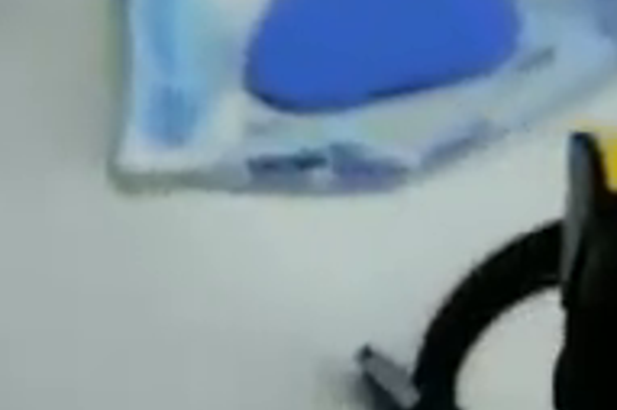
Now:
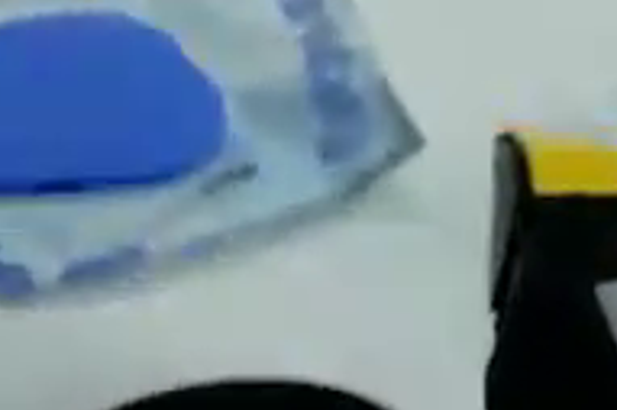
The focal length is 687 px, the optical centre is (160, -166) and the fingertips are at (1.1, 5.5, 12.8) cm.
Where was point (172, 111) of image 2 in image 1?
[478, 14]
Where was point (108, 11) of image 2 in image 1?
out of view
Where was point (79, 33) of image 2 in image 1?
out of view
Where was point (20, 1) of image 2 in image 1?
out of view
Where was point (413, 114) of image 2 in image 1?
out of view
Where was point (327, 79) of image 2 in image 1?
out of view
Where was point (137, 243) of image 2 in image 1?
[478, 125]
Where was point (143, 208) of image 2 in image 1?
[469, 96]
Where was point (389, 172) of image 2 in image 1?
out of view
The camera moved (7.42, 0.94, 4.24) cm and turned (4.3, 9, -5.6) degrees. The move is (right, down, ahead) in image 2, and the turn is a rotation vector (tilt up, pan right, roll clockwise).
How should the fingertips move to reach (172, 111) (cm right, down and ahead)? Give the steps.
In image 1: (478, 14)
Lens distortion: too large to triangulate
Depth by eye ≈ 20.8 cm
Right of the camera ≈ 0.4 cm
Down from the camera ≈ 8.9 cm
From the fingertips = (right, down, depth) - fingertips = (0.4, 8.9, 20.8) - (1.1, 5.5, 12.8) = (-0.7, 3.4, 8.0) cm
If I closed now, would that point be between the fingertips? no
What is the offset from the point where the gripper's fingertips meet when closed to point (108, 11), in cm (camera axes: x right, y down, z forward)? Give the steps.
In image 1: out of view, so can't triangulate
Depth by eye ≈ 24.8 cm
Right of the camera ≈ -2.0 cm
Down from the camera ≈ 6.6 cm
From the fingertips = (right, down, depth) - fingertips = (-2.0, 6.6, 24.8) - (1.1, 5.5, 12.8) = (-3.1, 1.1, 12.0) cm
If I closed now, would that point be between the fingertips? no
